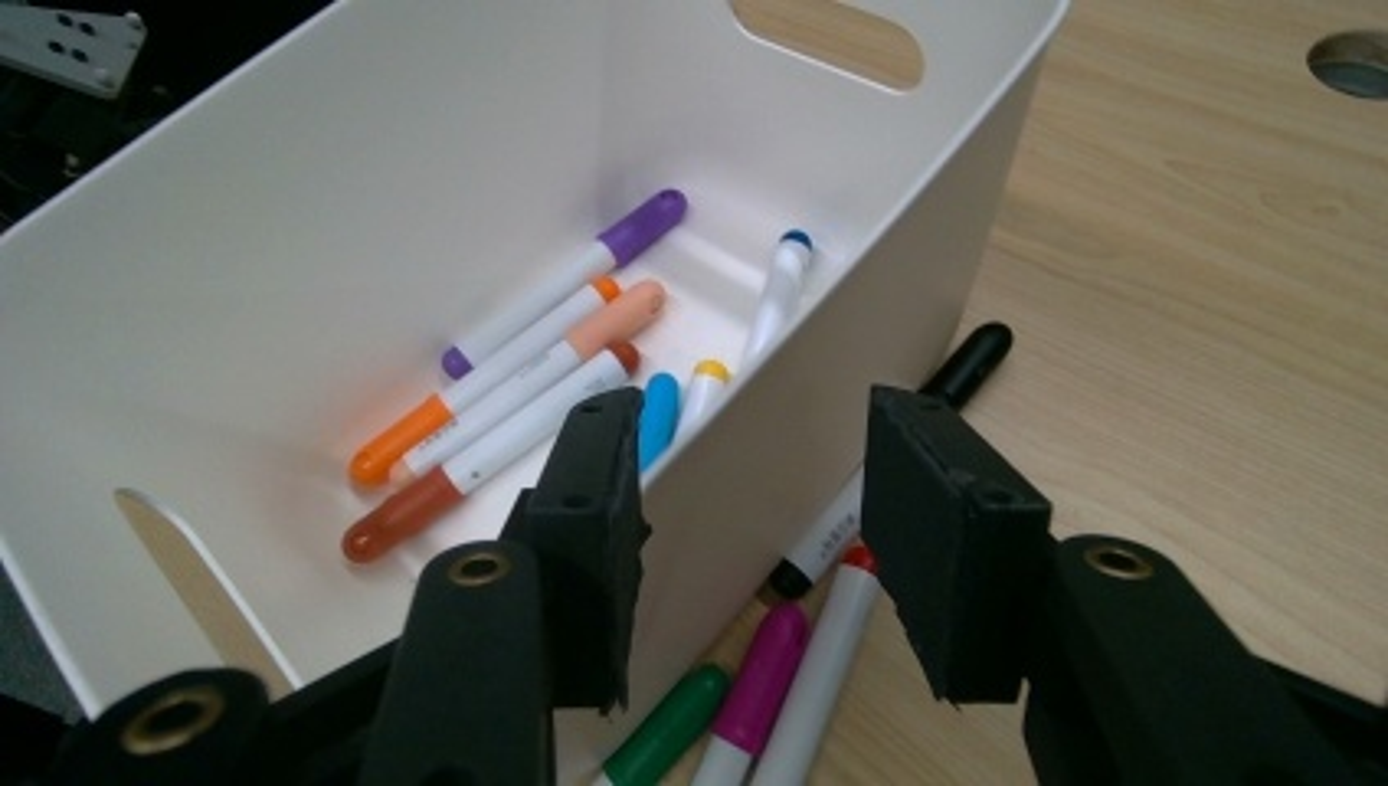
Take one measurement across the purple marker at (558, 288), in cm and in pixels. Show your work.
Real size ≈ 12.9 cm
Opposite edges: (445, 371), (681, 200)
Size in the image = sqrt((681 - 445)^2 + (371 - 200)^2) = 291 px
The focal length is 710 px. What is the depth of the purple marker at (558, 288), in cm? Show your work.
Distance from the camera = focal length * real size / size in the image = 710 * 12.9 / 291 = 31.5 cm
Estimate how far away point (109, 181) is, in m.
0.19
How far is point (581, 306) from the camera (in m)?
0.30
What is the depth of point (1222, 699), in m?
0.05
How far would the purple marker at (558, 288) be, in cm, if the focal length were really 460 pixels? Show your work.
Distance from the camera = focal length * real size / size in the image = 460 * 12.9 / 291 = 20.4 cm
